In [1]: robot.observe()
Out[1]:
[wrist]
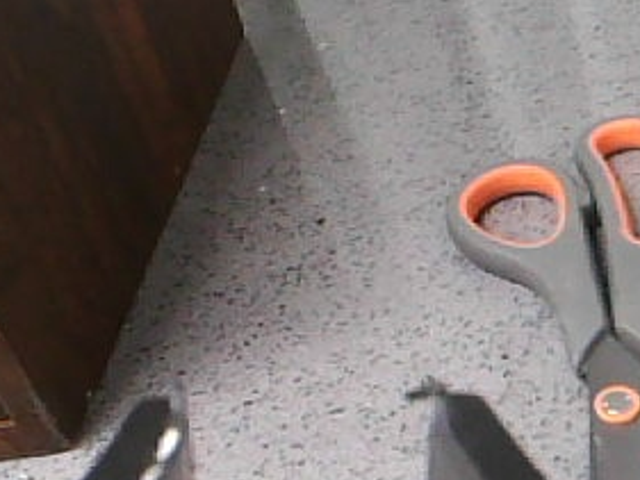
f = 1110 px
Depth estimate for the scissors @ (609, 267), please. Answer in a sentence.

The depth is 300 millimetres.

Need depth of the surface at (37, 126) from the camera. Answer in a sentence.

The surface at (37, 126) sits about 320 millimetres away.

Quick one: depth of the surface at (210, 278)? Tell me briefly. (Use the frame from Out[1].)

369 millimetres.

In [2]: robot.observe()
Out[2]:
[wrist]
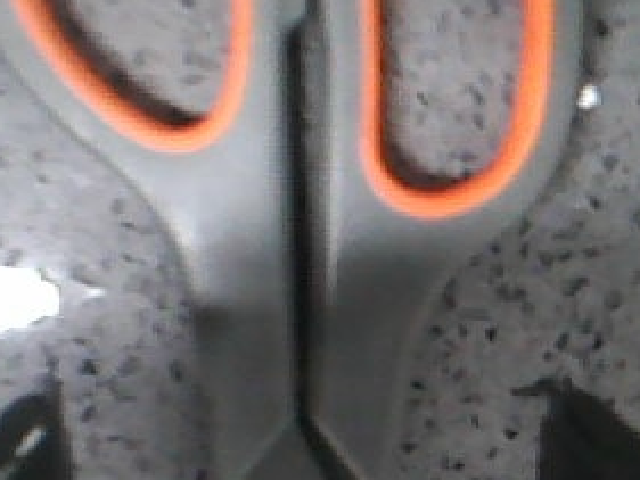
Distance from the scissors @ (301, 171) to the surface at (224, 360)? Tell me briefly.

Approximately 26 millimetres.

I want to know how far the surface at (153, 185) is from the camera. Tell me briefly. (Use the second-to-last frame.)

383 millimetres from the camera.

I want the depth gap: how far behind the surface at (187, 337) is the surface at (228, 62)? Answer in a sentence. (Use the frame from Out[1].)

I'd say 130 millimetres.

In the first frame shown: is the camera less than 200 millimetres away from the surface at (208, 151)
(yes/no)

No.

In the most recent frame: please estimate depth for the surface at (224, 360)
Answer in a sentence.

I'd estimate 143 millimetres.

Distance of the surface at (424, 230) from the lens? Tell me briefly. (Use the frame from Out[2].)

Looks like 140 millimetres.

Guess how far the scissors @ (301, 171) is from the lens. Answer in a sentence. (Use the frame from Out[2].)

I'd estimate 143 millimetres.

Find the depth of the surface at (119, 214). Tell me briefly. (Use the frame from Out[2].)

Somewhere near 149 millimetres.

